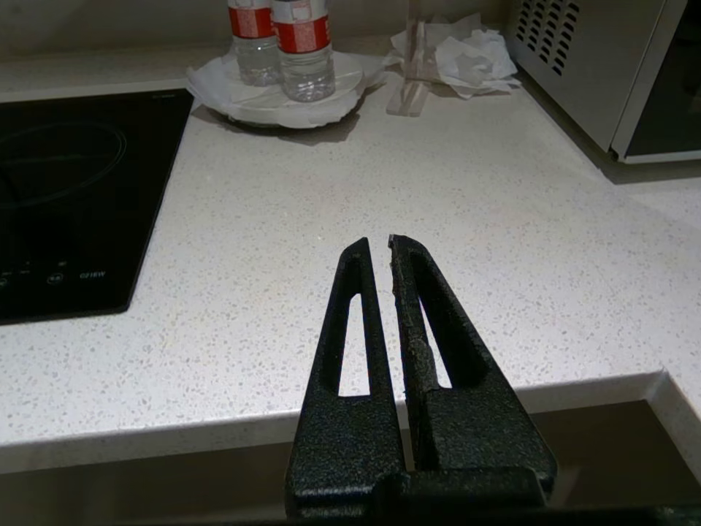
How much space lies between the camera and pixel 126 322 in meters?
0.365

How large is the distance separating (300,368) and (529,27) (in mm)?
542

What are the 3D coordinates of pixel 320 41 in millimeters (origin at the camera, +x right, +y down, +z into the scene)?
(-35, -248, 529)

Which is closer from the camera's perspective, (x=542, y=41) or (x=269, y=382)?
(x=269, y=382)

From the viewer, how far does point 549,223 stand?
0.439 metres

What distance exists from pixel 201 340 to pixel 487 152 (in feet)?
1.215

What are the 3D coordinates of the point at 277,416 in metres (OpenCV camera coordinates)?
(-0.048, 0.101, 0.307)

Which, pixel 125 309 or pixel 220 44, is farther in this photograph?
pixel 220 44

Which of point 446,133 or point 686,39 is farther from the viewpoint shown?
point 446,133

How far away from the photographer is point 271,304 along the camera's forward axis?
1.228 feet

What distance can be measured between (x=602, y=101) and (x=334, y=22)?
16.06 inches

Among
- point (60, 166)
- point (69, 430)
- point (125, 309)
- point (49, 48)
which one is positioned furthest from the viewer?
point (49, 48)

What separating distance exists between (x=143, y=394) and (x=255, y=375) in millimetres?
76

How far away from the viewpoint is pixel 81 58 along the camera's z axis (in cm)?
69.1

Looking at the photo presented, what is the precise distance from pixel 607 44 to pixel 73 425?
0.563 meters

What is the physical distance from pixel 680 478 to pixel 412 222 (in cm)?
28.9

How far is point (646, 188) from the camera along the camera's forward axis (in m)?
0.477

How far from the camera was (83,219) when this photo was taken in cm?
45.4

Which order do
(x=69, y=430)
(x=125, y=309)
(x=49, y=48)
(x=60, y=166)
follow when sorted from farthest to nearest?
(x=49, y=48)
(x=60, y=166)
(x=125, y=309)
(x=69, y=430)

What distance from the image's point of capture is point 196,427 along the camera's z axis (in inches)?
12.00

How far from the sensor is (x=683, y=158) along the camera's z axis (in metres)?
0.460

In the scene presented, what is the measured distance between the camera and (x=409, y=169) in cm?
51.0

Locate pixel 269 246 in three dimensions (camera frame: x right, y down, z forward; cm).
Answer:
(-7.4, -1.4, 42.5)
